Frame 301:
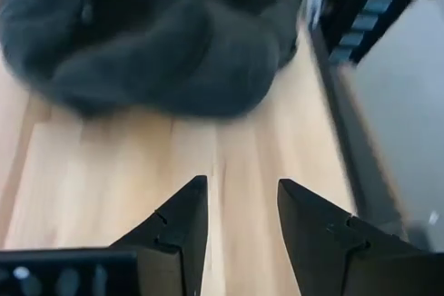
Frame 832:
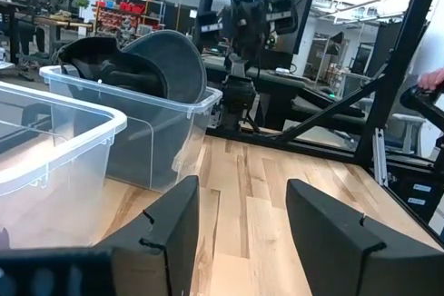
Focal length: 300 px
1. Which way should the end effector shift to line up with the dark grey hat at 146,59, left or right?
Left, no doubt.
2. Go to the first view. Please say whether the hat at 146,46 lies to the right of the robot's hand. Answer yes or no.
no
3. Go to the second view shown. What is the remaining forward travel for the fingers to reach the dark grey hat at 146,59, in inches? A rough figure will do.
Approx. 14in.
